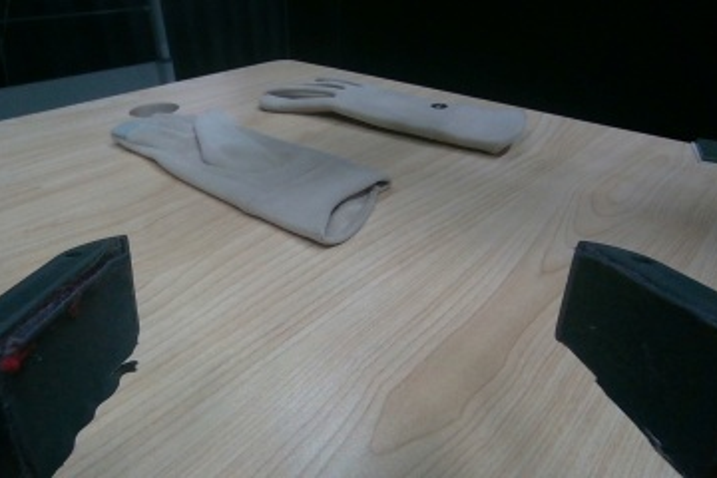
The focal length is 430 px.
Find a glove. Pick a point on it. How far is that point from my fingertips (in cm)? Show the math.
Where the fingertips would meet: at (343, 268), depth ≈ 11.4 cm
Glove: at (463, 124), depth ≈ 34.8 cm
Ahead = object depth - fingertip depth = 34.8 - 11.4 = 23.4 cm
Right of the fingertips ≈ 11.6 cm
Down from the fingertips ≈ -10.0 cm
Total distance = √(ahead² + right² + down²) = √(23.4² + 11.6² + (-10.0)²) = 28.0 cm
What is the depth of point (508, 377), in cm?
15.9
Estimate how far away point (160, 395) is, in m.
0.156
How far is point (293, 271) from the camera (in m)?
0.215
